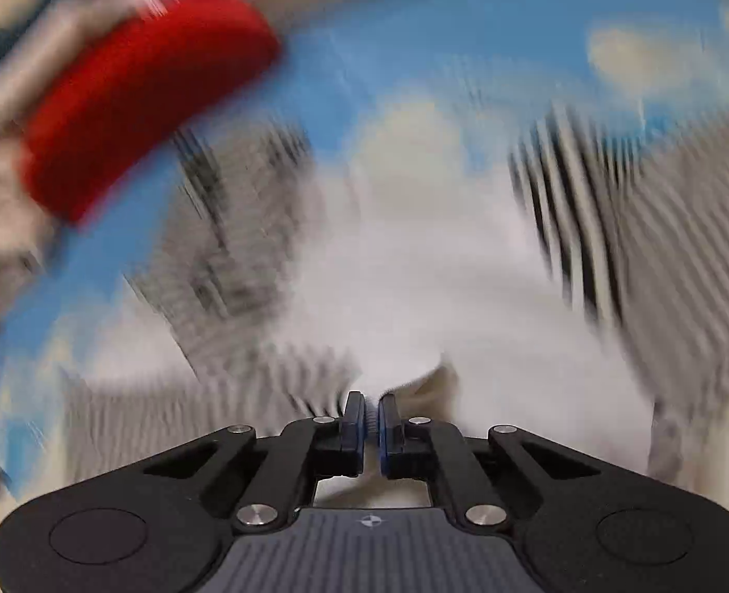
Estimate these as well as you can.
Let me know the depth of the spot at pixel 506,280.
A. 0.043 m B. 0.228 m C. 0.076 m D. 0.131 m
B
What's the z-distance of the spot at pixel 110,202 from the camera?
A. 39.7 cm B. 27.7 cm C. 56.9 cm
C
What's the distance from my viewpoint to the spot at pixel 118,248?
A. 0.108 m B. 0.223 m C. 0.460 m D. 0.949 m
C
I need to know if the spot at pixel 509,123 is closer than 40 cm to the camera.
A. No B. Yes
B
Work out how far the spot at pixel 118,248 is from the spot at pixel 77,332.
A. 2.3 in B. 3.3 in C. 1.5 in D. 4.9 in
D
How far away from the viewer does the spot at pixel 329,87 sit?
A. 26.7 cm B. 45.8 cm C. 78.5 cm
B
